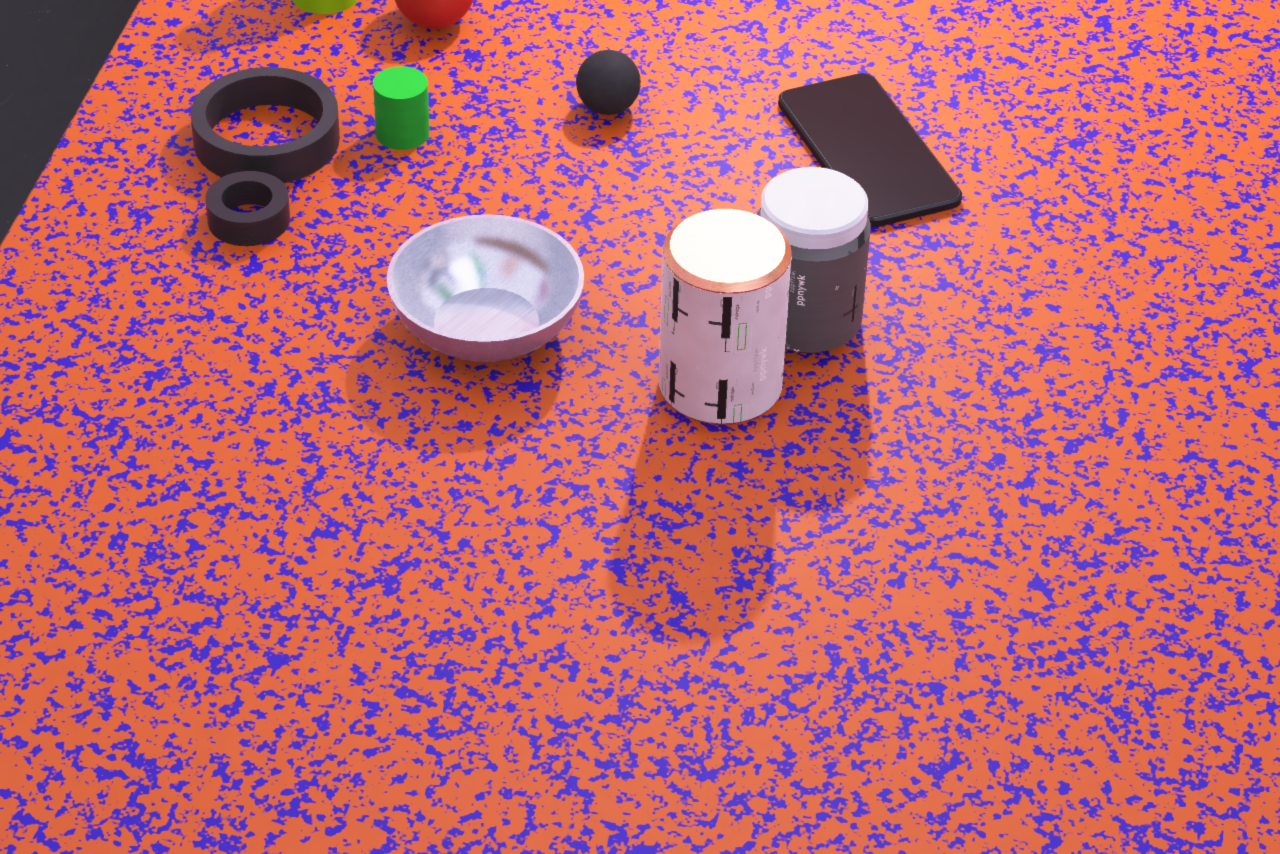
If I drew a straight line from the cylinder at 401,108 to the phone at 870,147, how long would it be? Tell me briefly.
0.31 m or so.
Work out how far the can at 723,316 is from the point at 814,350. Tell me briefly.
Estimated: 0.12 m.
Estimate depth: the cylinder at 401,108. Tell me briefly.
Close to 1.95 m.
